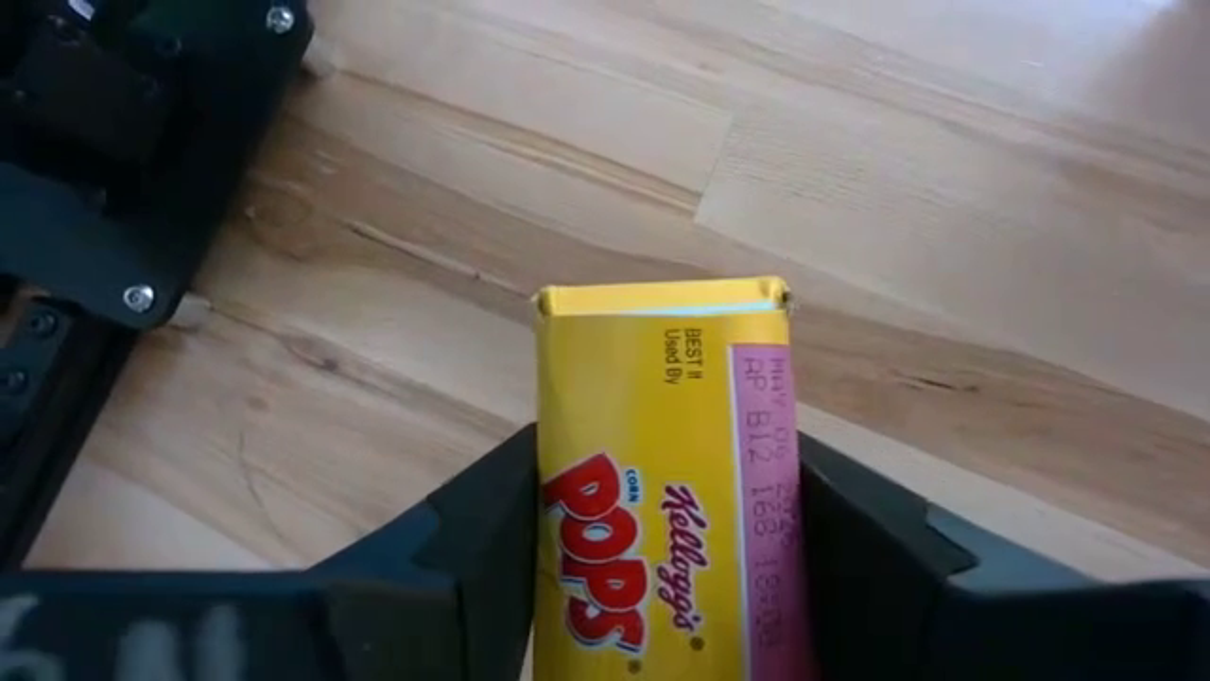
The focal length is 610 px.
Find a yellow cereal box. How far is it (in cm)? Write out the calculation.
Location: (670, 604)
Edges: (541, 479), (796, 479)
Size in pixels = 796 - 541 = 255 px
True size: about 3.5 cm
Distance = focal length * true size / size in pixels = 610 * 3.5 / 255 = 8.4 cm
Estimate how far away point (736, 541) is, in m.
0.08
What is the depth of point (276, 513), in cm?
21.4
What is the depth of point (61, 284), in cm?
20.2
